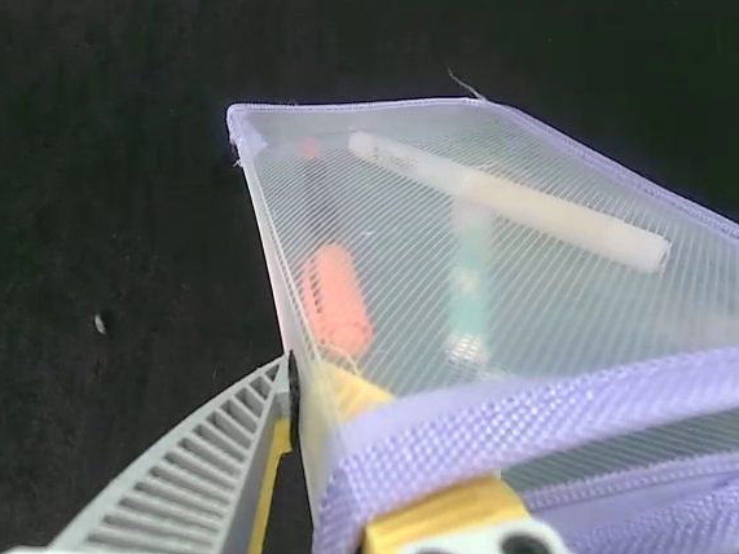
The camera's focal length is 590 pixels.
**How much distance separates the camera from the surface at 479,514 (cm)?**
8.1 cm

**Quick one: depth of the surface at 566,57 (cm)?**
27.7 cm

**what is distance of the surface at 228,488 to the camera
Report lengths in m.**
0.091 m

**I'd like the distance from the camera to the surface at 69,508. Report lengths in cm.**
26.5 cm

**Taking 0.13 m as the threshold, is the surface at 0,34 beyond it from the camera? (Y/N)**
Y

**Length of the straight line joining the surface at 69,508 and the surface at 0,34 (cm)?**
20.9 cm

